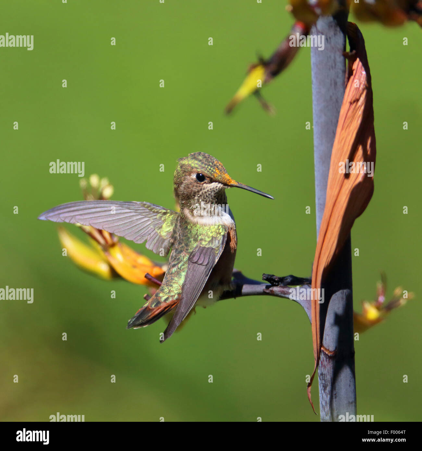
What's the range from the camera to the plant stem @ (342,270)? 22.9 cm
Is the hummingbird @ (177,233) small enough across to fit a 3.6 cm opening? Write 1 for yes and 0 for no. 0
